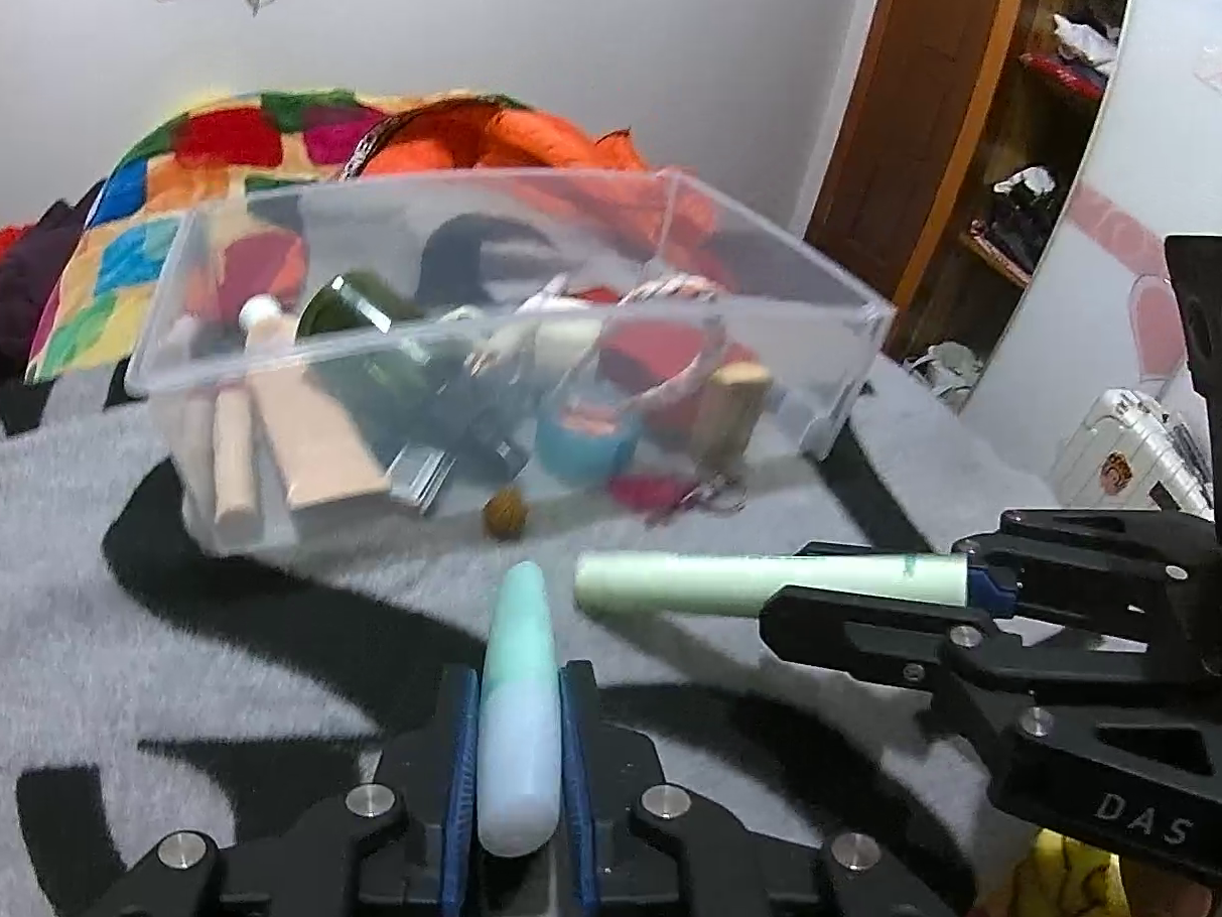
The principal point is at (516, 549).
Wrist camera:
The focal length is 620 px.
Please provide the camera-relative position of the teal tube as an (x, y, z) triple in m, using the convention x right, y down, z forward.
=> (-0.001, 0.032, 0.104)
